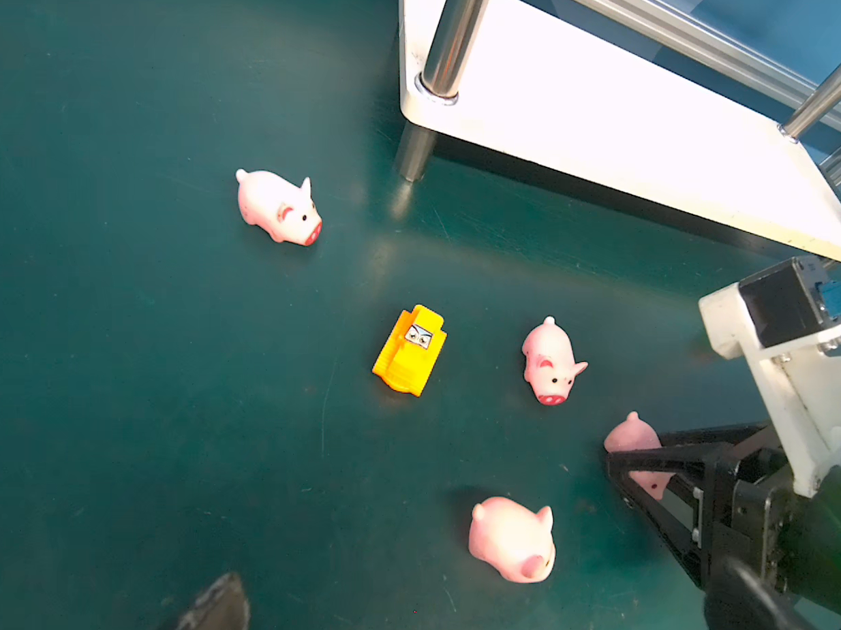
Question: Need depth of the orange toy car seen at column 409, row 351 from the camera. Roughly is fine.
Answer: about 9 inches

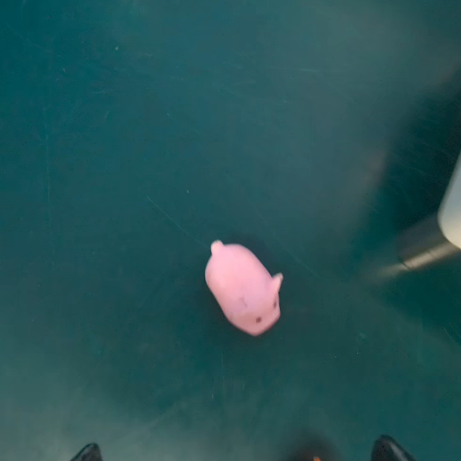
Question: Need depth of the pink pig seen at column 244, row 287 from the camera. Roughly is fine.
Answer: about 6 inches

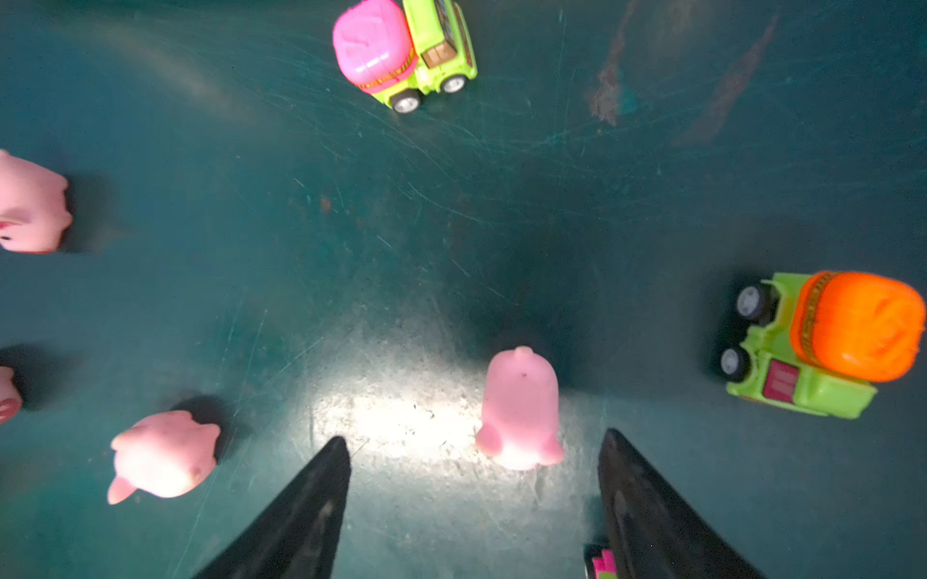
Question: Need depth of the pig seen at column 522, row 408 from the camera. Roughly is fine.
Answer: about 5 inches

